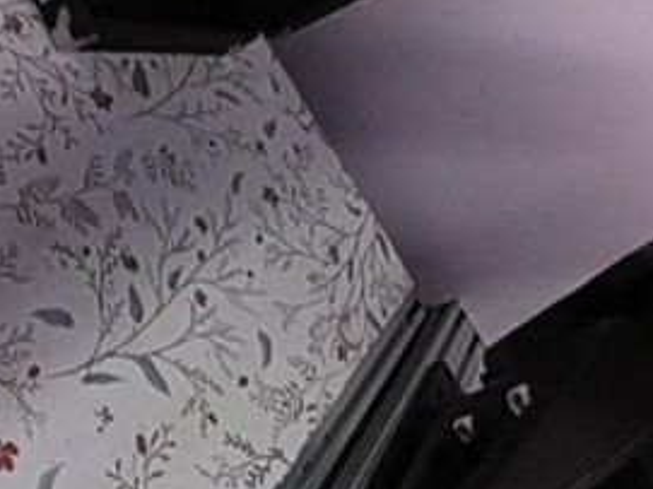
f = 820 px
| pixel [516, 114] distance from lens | 0.717 m |
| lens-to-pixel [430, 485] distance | 0.167 m |
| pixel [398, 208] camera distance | 0.779 m |
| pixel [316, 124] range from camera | 0.777 m |
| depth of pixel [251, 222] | 0.582 m |
